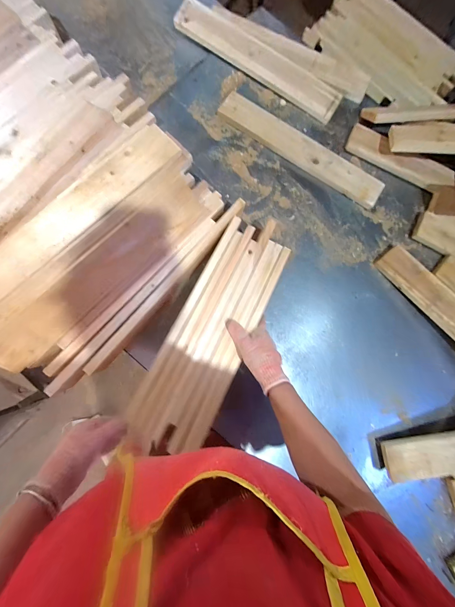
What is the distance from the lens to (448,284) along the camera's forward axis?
64.1 centimetres

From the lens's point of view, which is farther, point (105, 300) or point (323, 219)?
point (323, 219)

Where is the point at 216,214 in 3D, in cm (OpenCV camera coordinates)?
(-2.8, -20.7, 53.9)

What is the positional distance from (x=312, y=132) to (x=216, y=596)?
93.0cm

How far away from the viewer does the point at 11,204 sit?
1.522 ft

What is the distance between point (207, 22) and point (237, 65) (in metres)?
0.131

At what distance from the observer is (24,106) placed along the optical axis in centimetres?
51.4

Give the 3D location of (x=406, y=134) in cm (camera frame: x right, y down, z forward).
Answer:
(51.9, -49.2, 68.6)

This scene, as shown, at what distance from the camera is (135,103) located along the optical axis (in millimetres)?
556

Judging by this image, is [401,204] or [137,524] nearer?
[137,524]

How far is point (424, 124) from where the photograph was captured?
0.659 m

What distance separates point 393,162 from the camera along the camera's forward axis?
68.0 centimetres

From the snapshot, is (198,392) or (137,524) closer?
(137,524)

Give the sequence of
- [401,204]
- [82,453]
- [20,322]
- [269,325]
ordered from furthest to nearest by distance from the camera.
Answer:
1. [401,204]
2. [269,325]
3. [20,322]
4. [82,453]

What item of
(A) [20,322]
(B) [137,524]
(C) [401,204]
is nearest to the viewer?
(B) [137,524]

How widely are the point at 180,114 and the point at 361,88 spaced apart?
1.775ft

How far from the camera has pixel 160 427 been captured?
0.458 meters

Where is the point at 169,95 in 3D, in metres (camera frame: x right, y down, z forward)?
(-0.163, -0.581, 0.641)

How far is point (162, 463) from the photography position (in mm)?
258

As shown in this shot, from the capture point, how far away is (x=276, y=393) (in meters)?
0.431

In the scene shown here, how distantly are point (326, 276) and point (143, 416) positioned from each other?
0.546 meters

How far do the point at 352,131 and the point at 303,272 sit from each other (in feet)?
1.536

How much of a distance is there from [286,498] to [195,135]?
0.778 meters
